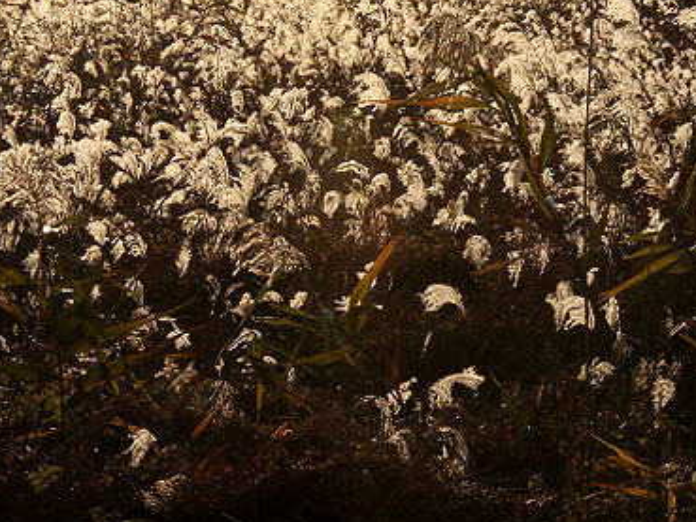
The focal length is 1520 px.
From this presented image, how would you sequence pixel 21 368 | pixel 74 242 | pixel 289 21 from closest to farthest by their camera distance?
pixel 21 368 < pixel 74 242 < pixel 289 21

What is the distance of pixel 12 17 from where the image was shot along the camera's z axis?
11.7 meters

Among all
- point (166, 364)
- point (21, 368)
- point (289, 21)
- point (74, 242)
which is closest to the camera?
point (21, 368)

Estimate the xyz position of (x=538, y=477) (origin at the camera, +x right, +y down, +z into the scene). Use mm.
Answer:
(608, 693, 4850)

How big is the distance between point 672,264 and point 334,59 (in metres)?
4.99

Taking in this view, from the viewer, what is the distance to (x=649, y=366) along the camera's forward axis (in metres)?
4.91

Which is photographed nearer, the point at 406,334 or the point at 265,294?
the point at 265,294

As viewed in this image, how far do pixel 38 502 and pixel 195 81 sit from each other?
5.81 meters

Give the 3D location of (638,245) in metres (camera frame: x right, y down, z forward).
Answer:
(1.08, -0.05, 5.59)

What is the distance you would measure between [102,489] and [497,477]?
1266 mm

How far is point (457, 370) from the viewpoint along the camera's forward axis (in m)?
6.12

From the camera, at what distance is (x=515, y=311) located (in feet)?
20.5

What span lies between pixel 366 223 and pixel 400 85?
2655 millimetres

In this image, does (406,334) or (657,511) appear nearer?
(657,511)

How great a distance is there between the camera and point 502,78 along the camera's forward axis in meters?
6.96

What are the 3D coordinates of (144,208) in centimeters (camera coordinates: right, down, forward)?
(-91, -24, 700)

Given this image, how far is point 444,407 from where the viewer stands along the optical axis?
17.0 ft

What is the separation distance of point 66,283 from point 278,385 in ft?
3.01

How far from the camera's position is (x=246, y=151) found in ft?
21.6

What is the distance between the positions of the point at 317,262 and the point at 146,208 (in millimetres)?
883

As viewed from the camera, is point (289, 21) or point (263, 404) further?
point (289, 21)

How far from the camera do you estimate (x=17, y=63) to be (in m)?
10.4

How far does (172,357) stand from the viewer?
16.1 feet
